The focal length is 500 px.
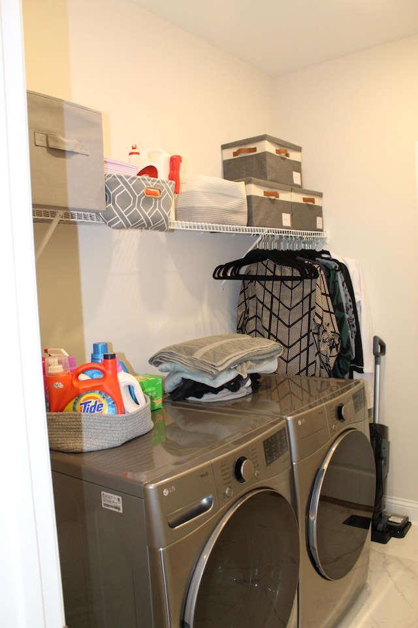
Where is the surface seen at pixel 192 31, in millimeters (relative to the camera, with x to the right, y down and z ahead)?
(-78, -1314, 2336)

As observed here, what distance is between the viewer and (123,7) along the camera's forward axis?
201 cm

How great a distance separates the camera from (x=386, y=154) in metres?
2.67

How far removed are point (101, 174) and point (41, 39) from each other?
60 centimetres

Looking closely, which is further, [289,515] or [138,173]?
[138,173]

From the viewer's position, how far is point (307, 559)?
5.29 ft

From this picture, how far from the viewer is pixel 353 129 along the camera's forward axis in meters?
2.76

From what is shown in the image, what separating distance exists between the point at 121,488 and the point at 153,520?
11 cm

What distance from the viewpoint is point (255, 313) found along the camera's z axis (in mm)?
2496

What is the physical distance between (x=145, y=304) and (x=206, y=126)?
3.20 feet

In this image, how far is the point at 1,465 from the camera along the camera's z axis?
0.58m

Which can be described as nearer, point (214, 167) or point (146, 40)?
point (146, 40)

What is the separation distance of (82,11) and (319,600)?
2.25 metres

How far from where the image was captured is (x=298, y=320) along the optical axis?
2.38 m

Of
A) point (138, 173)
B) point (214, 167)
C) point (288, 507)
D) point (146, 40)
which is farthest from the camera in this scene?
point (214, 167)

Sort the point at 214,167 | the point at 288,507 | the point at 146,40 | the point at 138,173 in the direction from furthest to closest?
the point at 214,167, the point at 146,40, the point at 138,173, the point at 288,507

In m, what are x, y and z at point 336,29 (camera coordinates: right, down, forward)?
(0.61, -1.37, 2.41)

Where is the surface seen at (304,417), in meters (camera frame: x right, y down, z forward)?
(0.31, 0.33, 1.61)

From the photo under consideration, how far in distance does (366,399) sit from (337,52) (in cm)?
186

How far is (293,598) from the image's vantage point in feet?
5.01

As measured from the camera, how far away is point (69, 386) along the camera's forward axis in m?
1.40

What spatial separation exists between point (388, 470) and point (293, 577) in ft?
4.55
